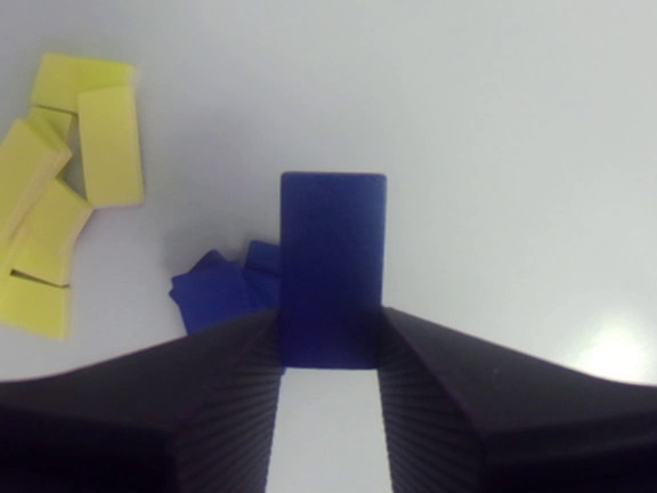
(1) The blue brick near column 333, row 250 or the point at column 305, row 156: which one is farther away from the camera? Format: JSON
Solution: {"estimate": "point at column 305, row 156"}
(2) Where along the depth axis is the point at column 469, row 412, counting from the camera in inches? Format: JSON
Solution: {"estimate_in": 2.5}
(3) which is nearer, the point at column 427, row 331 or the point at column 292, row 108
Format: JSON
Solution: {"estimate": "point at column 427, row 331"}
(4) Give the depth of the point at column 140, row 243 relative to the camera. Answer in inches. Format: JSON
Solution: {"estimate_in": 7.1}
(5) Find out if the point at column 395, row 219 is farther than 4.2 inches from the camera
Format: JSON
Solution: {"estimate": true}
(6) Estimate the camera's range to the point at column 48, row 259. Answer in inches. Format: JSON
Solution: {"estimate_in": 6.9}
